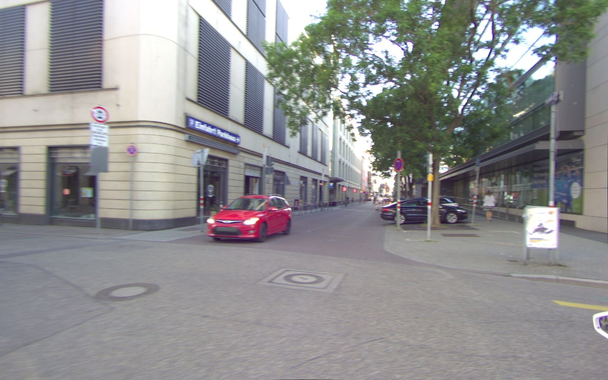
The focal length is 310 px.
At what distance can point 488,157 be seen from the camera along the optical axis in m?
21.1

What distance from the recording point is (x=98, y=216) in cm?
1317

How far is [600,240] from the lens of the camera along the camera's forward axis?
31.4 ft

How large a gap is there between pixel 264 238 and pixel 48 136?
454 inches

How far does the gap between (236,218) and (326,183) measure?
36884 mm

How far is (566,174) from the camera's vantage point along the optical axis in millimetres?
14843

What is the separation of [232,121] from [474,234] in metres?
13.9

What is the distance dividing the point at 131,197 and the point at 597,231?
698 inches

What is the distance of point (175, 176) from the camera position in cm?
1363

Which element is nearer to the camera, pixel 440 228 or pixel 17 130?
pixel 440 228

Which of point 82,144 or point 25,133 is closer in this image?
point 82,144

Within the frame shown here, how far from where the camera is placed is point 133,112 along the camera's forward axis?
1268cm

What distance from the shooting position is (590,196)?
42.9ft

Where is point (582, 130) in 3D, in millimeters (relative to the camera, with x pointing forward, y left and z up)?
(13614, -12064, 2600)

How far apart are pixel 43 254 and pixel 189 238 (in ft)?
12.4

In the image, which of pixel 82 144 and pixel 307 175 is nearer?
pixel 82 144

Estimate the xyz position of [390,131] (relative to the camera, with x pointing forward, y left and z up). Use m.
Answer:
(14.36, -3.88, 2.67)

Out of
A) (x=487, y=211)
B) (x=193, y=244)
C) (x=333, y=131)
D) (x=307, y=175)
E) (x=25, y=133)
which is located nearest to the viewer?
(x=193, y=244)

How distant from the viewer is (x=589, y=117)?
13.2 metres

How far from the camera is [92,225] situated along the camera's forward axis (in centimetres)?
1349

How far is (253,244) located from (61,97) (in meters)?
11.8

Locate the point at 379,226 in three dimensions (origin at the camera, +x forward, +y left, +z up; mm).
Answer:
(15539, -3643, -1627)

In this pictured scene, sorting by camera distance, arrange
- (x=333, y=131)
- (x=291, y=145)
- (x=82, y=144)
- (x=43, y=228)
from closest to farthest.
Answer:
1. (x=43, y=228)
2. (x=82, y=144)
3. (x=291, y=145)
4. (x=333, y=131)
